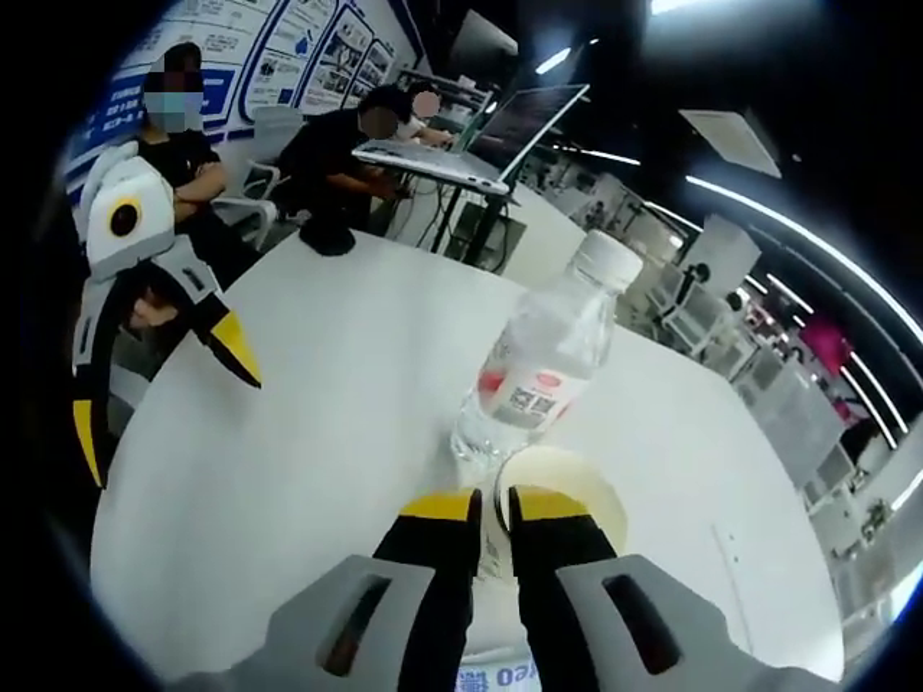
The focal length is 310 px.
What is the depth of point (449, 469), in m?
0.21
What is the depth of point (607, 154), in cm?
409.2
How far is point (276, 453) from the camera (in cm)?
15.4
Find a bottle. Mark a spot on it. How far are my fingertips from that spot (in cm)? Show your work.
Where the fingertips would meet: pixel (516, 476), depth ≈ 12.8 cm
Bottle: pixel (545, 356), depth ≈ 15.0 cm
Forward = object depth − fingertip depth = 15.0 − 12.8 = 2.2 cm
Right of the fingertips ≈ 1.6 cm
Down from the fingertips ≈ -5.3 cm
Total distance = √(forward² + right² + down²) = √(2.2² + 1.6² + (-5.3)²) = 6.0 cm
